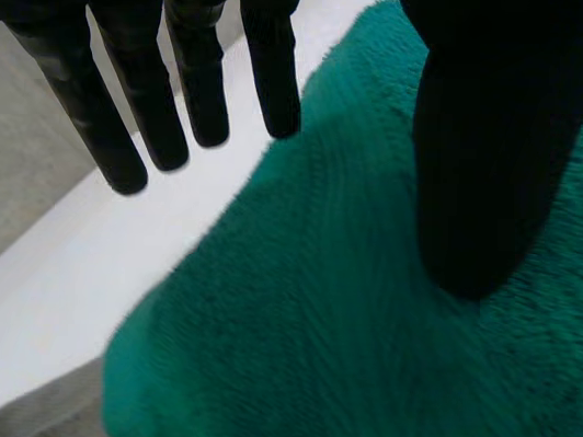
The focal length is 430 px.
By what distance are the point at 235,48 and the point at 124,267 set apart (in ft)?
1.53

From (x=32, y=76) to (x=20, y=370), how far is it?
0.40m

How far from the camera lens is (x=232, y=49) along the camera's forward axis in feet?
2.12

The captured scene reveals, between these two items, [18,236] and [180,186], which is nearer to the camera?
[180,186]

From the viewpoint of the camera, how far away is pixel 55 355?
0.24 meters

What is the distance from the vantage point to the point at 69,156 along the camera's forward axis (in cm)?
54.2

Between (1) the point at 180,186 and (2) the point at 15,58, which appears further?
(2) the point at 15,58

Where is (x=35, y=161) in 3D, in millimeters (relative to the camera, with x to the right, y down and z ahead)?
(-315, -71, 516)

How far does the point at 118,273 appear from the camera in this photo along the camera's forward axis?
27.7cm

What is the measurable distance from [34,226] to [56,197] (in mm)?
45

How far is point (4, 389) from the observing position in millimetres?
242

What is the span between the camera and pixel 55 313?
0.28 metres

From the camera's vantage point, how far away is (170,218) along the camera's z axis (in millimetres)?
300

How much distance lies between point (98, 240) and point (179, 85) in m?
0.36

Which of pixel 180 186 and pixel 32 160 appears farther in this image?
pixel 32 160

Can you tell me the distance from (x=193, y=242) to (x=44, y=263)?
0.682 feet

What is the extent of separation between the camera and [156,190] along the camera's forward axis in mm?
359

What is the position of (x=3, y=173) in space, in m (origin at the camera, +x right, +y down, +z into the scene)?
(-0.342, -0.054, 0.494)

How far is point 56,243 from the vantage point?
40.5 cm

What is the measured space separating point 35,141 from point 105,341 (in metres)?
0.40

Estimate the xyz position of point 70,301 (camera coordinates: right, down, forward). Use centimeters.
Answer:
(-15.2, 5.7, 28.5)
